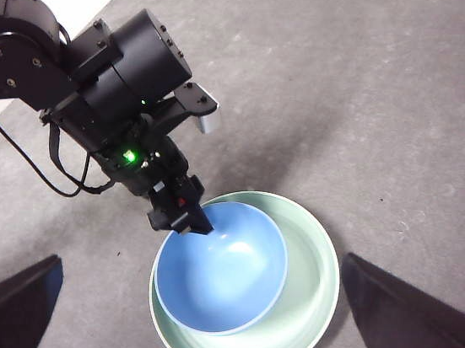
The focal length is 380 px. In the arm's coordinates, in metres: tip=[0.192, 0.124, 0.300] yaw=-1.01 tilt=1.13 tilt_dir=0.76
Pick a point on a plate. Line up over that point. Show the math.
Plate: at (310, 297)
Spot straight below the gripper: below the image
Gap right in the image ≈ 0.007 m
Gap up in the image ≈ 0.100 m
Image right, in the arm's axes = (cos(yaw), sin(yaw)) = (cos(-1.01), sin(-1.01)) = (0.532, -0.847)
Image up, in the arm's axes = (-sin(yaw), cos(yaw)) = (0.847, 0.532)
Move = gap right × image right + gap up × image up = 0.007 × (0.532, -0.847) + 0.100 × (0.847, 0.532) = (0.088, 0.047) m
New position = tip + move = (0.192, 0.124) + (0.088, 0.047) = (0.280, 0.171) m
Distance to move = √(0.088² + 0.047²) = 0.100 m
Lined up to begin with (within 0.02 m)? 0.100 ≥ 0.02, so no
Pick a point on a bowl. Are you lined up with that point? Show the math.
Bowl: at (222, 267)
Spot straight below the gripper: below the image
Gap right in the image ≈ -0.077 m
Gap up in the image ≈ 0.138 m
Image right, in the arm's axes = (cos(yaw), sin(yaw)) = (cos(-1.01), sin(-1.01)) = (0.532, -0.847)
Image up, in the arm's axes = (-sin(yaw), cos(yaw)) = (0.847, 0.532)
Move = gap right × image right + gap up × image up = -0.077 × (0.532, -0.847) + 0.138 × (0.847, 0.532) = (0.076, 0.139) m
New position = tip + move = (0.192, 0.124) + (0.076, 0.139) = (0.268, 0.263) m
Distance to move = √(0.076² + 0.139²) = 0.158 m
Lined up (within 0.02 m)? 0.158 ≥ 0.02, so no
